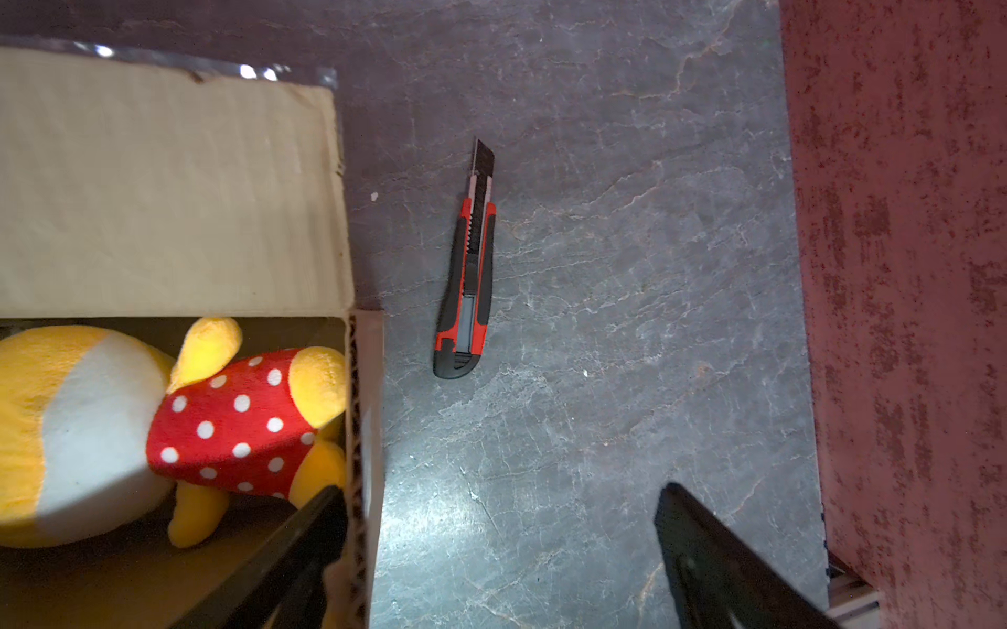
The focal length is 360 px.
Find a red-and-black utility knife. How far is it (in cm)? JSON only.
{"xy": [467, 283], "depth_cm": 28.7}
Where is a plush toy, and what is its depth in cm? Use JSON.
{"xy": [98, 425], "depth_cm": 16.8}
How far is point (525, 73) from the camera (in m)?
0.323
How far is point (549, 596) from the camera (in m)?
0.311
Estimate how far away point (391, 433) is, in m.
0.284
